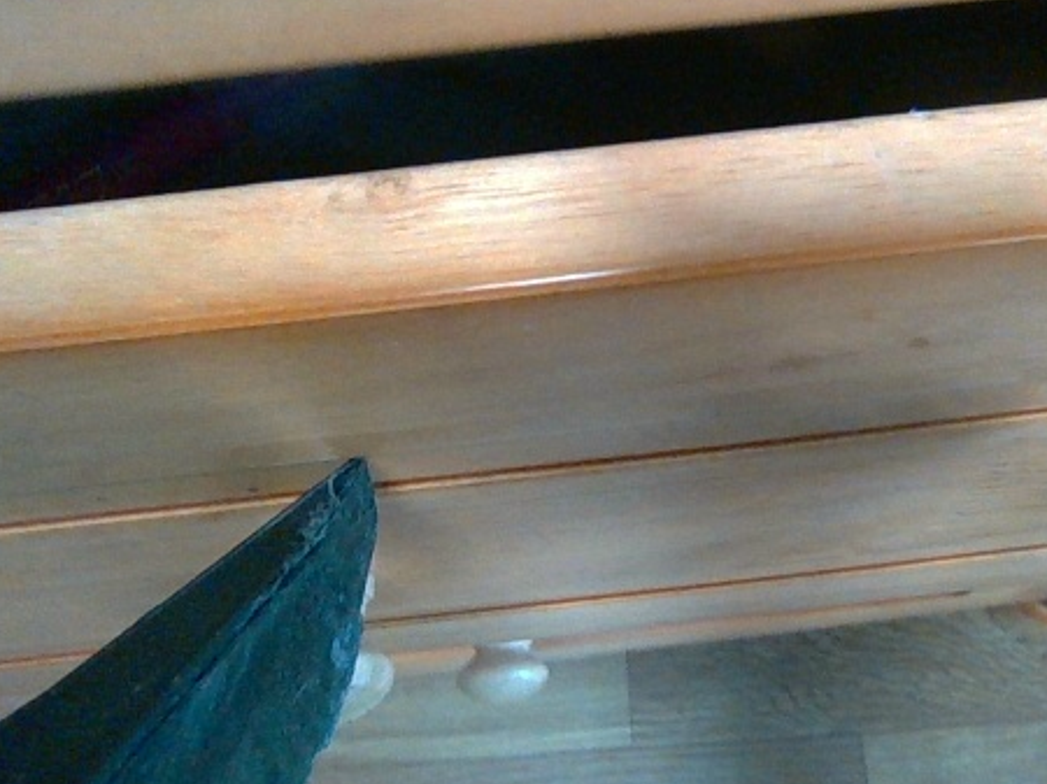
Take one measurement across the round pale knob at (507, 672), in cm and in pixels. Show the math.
True size ≈ 2.5 cm
Opposite edges: (458, 679), (548, 667)
Apparent size = √((548 - 458)² + (679 - 667)²) = 91 px
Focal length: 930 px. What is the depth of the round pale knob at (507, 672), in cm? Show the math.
Depth = focal length × true size / apparent size = 930 × 2.5 / 91 = 25.5 cm
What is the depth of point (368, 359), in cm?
8.0
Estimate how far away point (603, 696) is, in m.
0.43
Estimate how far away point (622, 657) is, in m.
0.44
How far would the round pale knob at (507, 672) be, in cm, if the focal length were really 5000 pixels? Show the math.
Depth = focal length × true size / apparent size = 5000 × 2.5 / 91 = 137.4 cm
